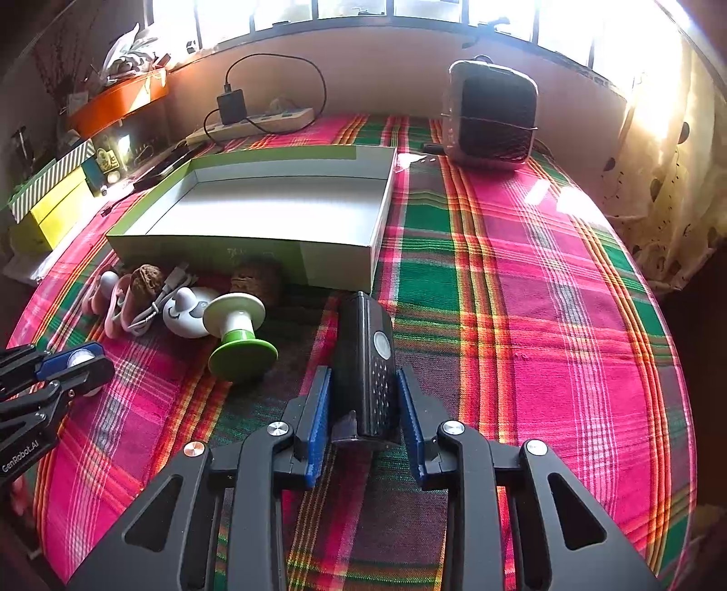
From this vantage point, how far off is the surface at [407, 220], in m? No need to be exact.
Its depth is about 0.21 m.
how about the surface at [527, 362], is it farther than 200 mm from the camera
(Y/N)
N
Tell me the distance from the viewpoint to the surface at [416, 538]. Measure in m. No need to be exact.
It's 0.08 m away.
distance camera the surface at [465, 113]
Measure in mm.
Roughly 234 mm.
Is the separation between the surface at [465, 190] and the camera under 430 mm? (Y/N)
Y
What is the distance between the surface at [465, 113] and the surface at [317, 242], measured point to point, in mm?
Close to 239 mm.
